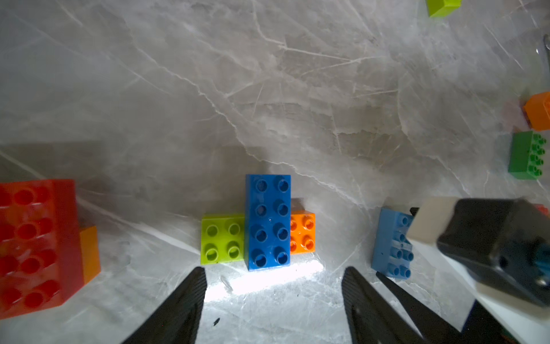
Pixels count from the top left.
which one's closer to the fingertips, the blue brick at (268, 222) or the orange square brick at (302, 232)?
The blue brick.

From the gripper, is the lime square brick at (222, 238) toward the left or right edge of the image?
Left.

